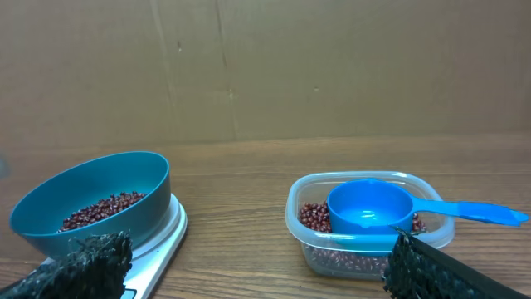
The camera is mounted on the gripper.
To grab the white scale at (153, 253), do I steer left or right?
The white scale at (153, 253)? left.

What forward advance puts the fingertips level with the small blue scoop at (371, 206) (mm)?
Around 194 millimetres to go.

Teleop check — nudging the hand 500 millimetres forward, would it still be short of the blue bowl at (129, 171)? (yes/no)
No

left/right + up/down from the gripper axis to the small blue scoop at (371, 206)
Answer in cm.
The in-plane displacement from the gripper axis to the small blue scoop at (371, 206) amounts to 12.9 centimetres to the right and 12.6 centimetres down.

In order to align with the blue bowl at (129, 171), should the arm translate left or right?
left

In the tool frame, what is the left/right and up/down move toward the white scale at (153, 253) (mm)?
The alignment correction needed for the white scale at (153, 253) in the tool frame is 129 millimetres to the left and 172 millimetres down.

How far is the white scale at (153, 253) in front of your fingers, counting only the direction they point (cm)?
16.1 centimetres in the pointing direction.

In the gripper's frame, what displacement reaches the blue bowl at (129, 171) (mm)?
Measured from the fingertips in the tool frame, the blue bowl at (129, 171) lies 199 millimetres to the left, 124 millimetres down and 272 millimetres forward.

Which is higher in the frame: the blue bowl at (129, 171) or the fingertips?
In the frame, the blue bowl at (129, 171) appears higher than the fingertips.

